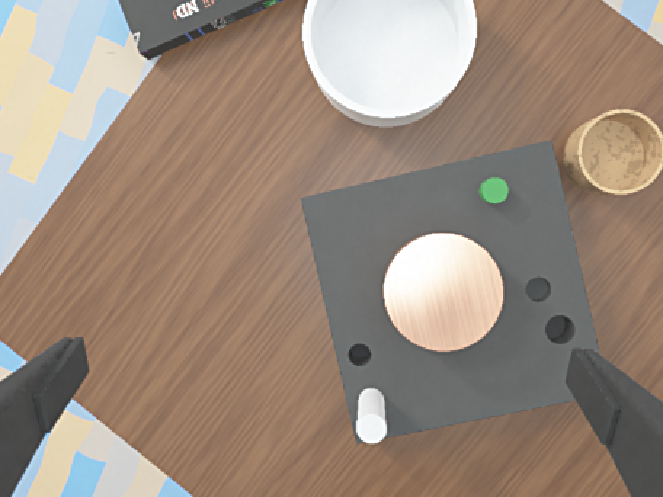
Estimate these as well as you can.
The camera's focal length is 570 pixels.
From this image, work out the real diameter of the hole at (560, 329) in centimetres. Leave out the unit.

1.3

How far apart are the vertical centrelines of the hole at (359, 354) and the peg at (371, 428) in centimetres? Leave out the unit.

2.1

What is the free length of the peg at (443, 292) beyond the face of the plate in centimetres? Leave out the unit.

1.8

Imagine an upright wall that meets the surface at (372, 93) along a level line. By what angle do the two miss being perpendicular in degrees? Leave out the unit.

0

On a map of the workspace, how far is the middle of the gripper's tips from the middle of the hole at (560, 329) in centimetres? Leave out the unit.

9.4

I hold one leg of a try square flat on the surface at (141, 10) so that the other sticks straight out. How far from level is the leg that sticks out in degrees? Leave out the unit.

90

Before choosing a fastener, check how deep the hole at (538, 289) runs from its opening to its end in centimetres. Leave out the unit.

0.6

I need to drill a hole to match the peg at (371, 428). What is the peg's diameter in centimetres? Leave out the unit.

1.1

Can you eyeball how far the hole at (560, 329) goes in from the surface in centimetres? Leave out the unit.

1.3

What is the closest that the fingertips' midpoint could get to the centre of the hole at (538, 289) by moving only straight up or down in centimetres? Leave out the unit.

8.3

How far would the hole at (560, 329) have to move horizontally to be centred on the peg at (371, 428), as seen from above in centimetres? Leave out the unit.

8.9

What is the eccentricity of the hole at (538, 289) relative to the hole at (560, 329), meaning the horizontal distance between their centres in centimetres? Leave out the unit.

2.0

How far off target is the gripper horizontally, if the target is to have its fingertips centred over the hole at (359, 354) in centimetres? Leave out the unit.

2.9

